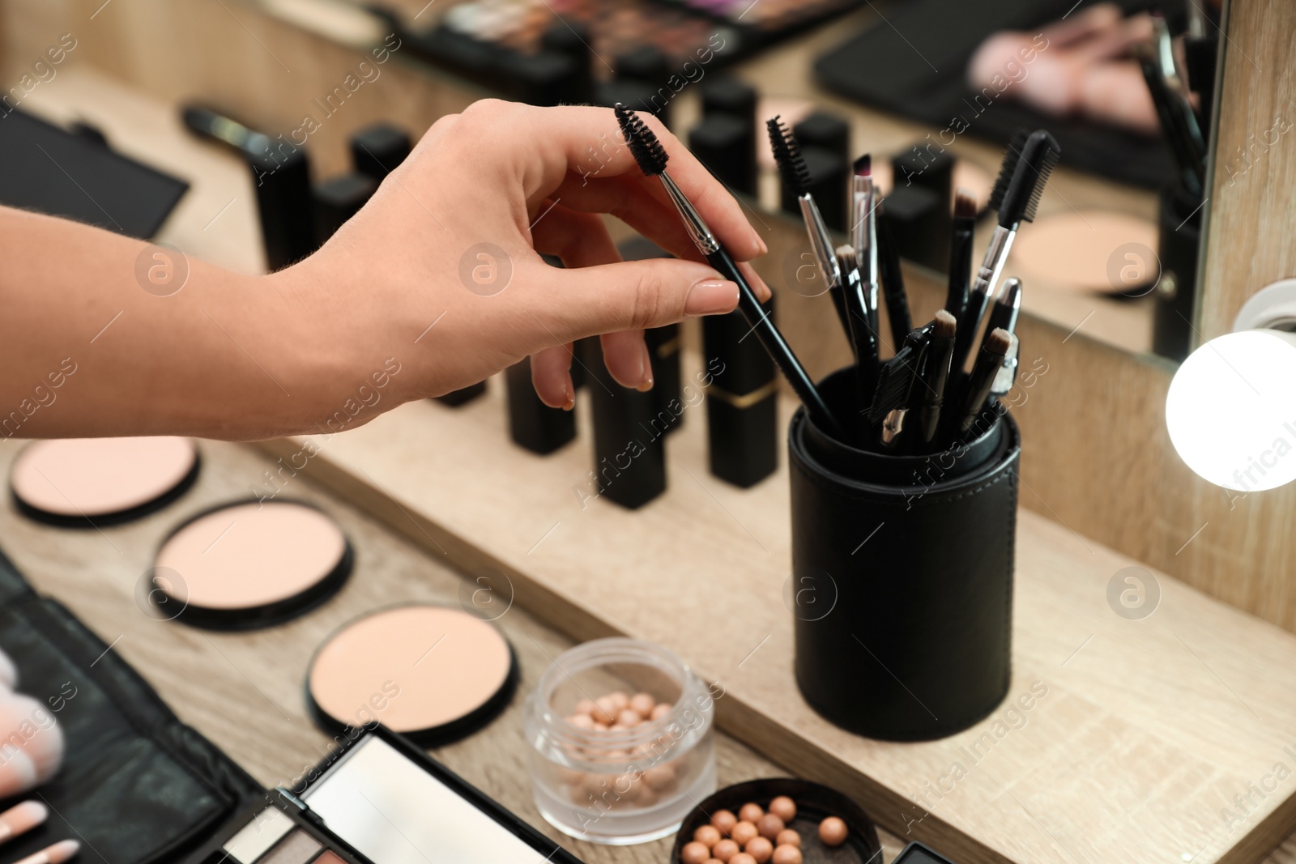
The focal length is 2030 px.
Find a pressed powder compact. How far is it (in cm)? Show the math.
Location: (412, 674)
Opposite edges: (306, 682), (516, 669)
Apparent size = sqrt((516 - 306)^2 + (682 - 669)^2) = 210 px
Real size ≈ 7.1 cm
Depth = focal length * real size / apparent size = 2030 * 7.1 / 210 = 68.6 cm
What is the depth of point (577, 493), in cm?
75.2
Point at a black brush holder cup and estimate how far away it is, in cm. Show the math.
Location: (902, 576)
Opposite edges: (848, 369), (907, 740)
Apparent size = sqrt((907 - 848)^2 + (740 - 369)^2) = 376 px
Real size ≈ 11.0 cm
Depth = focal length * real size / apparent size = 2030 * 11.0 / 376 = 59.4 cm
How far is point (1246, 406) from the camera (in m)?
0.552
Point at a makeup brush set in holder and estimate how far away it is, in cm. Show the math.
Location: (896, 457)
Opposite edges: (865, 157), (917, 738)
Apparent size = sqrt((917 - 865)^2 + (738 - 157)^2) = 583 px
Real size ≈ 16.9 cm
Depth = focal length * real size / apparent size = 2030 * 16.9 / 583 = 58.8 cm
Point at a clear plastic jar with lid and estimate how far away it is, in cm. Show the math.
Location: (621, 742)
Opposite edges: (616, 844), (624, 639)
Apparent size = sqrt((624 - 616)^2 + (844 - 639)^2) = 205 px
Real size ≈ 6.4 cm
Depth = focal length * real size / apparent size = 2030 * 6.4 / 205 = 63.4 cm
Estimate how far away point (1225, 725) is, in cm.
62.5
